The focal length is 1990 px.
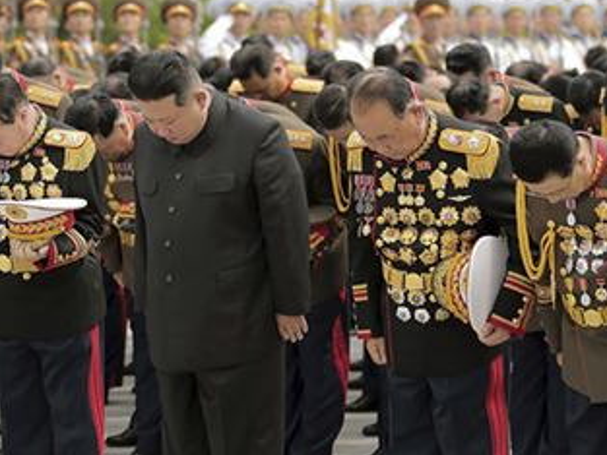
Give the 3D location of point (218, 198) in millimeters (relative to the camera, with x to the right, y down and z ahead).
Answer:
(-292, -99, 6791)

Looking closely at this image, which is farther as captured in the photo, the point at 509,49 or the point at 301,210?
the point at 509,49

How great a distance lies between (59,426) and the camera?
7573mm

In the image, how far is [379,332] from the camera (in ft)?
22.5

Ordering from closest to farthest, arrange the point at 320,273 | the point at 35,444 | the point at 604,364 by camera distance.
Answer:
the point at 604,364 < the point at 35,444 < the point at 320,273

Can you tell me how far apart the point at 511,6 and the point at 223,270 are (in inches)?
573

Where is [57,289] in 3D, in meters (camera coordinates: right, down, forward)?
(-0.93, 0.24, 7.50)

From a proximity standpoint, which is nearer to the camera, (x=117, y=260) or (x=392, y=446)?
(x=392, y=446)

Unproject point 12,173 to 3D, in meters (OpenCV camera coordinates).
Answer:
(-1.10, -0.21, 7.47)

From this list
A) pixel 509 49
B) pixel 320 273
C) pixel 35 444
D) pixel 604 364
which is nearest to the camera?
pixel 604 364

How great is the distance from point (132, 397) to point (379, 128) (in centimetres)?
540

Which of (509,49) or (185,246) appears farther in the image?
(509,49)

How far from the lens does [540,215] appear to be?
21.1 feet

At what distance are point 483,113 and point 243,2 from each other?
1017cm

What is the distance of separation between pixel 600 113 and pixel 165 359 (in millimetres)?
3342

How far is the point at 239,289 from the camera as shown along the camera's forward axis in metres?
6.80

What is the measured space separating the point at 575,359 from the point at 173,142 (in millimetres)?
1576

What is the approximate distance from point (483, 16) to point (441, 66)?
4178 mm

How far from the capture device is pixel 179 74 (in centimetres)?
670

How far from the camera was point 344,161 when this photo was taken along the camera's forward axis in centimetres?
913

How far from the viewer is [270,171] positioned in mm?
6780

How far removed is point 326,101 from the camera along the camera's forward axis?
874 cm

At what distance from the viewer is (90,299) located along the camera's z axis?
25.0 feet
